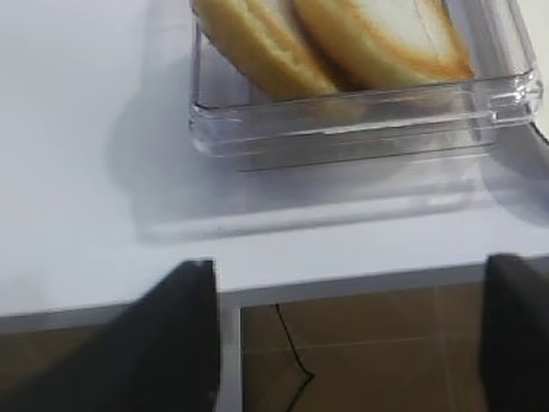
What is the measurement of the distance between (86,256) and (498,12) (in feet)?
0.679

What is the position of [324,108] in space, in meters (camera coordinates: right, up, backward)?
(0.019, 0.037, -0.270)

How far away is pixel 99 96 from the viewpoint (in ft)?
1.148

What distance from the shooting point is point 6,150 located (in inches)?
13.21

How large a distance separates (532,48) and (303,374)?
81.6 cm

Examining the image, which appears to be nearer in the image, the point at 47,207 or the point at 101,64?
the point at 47,207

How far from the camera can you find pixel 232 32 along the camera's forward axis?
27.1cm

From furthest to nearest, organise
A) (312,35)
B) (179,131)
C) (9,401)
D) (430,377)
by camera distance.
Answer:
(430,377) → (179,131) → (312,35) → (9,401)

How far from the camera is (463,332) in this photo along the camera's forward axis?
1065 mm

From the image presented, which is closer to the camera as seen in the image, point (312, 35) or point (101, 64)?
point (312, 35)

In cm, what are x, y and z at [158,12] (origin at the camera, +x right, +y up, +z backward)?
(-6.1, 10.3, -38.1)

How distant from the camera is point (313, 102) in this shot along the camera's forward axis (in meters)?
0.269

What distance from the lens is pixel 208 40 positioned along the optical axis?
0.288 metres

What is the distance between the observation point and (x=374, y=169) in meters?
0.308

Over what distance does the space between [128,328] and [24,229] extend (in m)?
0.231

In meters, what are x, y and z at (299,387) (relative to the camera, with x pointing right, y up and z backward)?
(0.037, -0.263, -1.050)

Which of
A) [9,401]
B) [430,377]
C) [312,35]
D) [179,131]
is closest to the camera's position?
[9,401]

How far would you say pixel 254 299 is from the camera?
0.287 meters

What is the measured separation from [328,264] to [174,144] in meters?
0.095

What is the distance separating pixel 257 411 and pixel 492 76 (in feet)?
2.732

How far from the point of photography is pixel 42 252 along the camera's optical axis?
0.990ft

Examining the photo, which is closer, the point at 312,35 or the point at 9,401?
the point at 9,401

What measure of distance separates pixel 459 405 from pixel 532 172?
78.6cm
